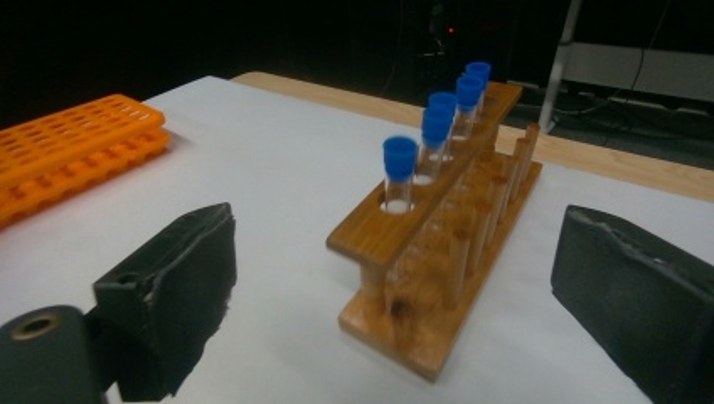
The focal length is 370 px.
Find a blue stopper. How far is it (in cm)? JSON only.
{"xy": [436, 118], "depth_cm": 20.1}
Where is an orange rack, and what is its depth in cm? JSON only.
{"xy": [69, 148], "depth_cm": 36.6}
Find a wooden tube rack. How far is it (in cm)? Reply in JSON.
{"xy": [425, 251], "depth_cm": 26.8}
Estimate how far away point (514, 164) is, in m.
0.252
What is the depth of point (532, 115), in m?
1.803
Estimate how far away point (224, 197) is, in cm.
36.3
